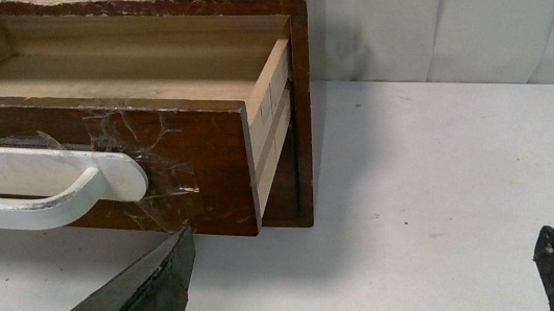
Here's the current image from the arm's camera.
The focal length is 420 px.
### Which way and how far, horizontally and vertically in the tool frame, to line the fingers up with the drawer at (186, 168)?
left: 2.9 inches, then down: 1.7 inches

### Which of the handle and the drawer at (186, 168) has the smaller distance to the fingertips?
the drawer

